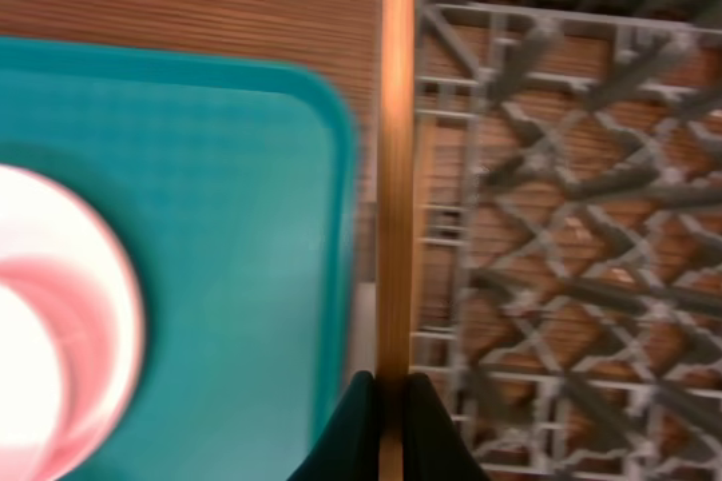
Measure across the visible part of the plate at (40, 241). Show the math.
Physical span ~ 15.6 cm
Edge pixels: (13, 167), (106, 435)
Span in the image = sqrt((106 - 13)**2 + (435 - 167)**2) = 284 px
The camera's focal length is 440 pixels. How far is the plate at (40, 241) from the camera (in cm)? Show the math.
Distance from the camera = focal length * physical span / span in the image = 440 * 15.6 / 284 = 24.2 cm
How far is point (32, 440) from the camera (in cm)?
21.6
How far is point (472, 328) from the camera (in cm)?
25.0
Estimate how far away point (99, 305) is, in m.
0.24
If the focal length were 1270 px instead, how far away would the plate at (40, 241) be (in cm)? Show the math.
Distance from the camera = focal length * physical span / span in the image = 1270 * 15.6 / 284 = 69.8 cm
